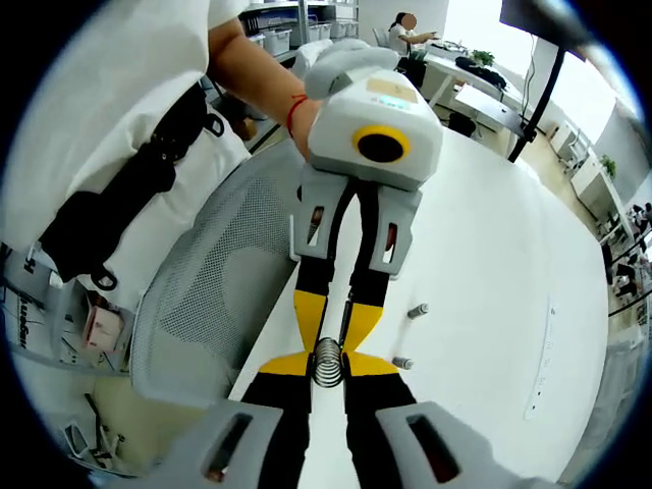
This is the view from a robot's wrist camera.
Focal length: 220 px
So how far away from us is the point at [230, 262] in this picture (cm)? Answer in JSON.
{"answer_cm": 29.8}

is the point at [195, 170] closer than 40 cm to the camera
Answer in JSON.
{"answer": true}

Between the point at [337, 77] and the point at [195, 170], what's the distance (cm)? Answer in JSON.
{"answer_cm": 18.0}

